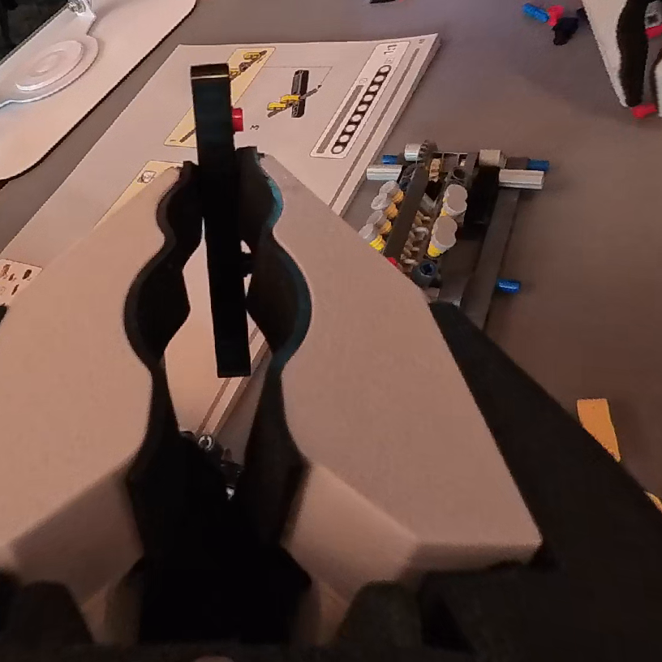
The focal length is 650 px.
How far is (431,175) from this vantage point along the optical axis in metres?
0.279

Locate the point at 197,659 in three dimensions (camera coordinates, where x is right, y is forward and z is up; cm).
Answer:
(-1.1, 5.5, -2.6)

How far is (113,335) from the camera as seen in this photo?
0.284 ft

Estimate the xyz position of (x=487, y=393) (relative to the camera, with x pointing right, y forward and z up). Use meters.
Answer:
(0.019, 0.088, -0.007)

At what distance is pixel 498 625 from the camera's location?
6.5 cm

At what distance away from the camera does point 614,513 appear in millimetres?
77

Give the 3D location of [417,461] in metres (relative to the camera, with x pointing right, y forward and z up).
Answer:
(0.009, 0.079, -0.014)

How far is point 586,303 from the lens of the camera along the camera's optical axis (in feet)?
0.821

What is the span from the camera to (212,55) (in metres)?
0.419

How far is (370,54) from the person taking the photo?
0.371 meters

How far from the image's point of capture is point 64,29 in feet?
1.691

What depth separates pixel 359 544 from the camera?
7.1cm
